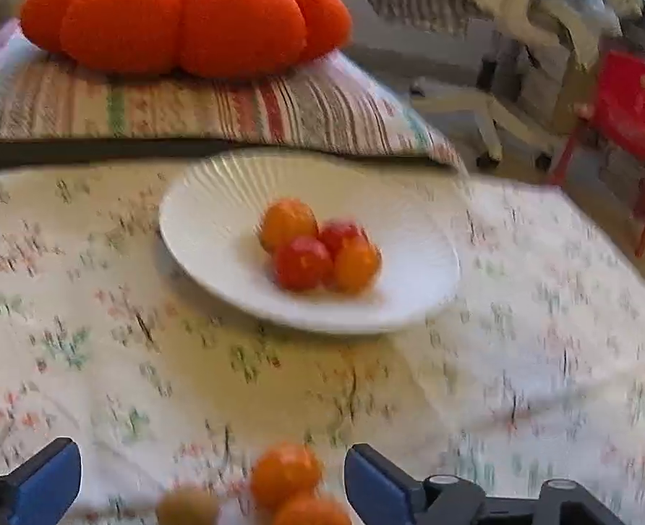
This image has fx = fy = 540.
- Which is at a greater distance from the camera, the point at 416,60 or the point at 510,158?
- the point at 416,60
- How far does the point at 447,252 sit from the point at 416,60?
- 198 centimetres
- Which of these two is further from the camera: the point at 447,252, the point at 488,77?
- the point at 488,77
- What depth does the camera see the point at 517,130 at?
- 165 centimetres
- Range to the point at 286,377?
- 31 centimetres
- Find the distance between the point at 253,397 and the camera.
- 29 centimetres
